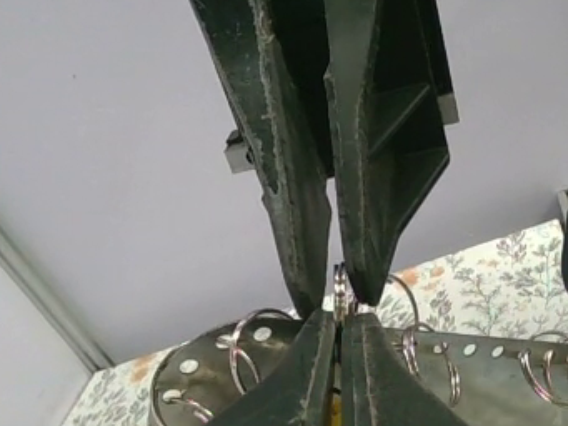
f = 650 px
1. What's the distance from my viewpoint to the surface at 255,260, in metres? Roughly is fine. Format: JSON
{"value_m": 0.90}
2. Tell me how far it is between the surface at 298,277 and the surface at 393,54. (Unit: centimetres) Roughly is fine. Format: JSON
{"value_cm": 8}
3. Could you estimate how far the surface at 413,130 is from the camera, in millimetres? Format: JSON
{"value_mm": 197}
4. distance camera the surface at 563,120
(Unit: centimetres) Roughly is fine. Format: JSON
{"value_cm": 73}
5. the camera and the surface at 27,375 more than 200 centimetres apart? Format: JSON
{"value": false}
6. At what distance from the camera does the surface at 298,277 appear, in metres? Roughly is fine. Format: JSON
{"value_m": 0.15}
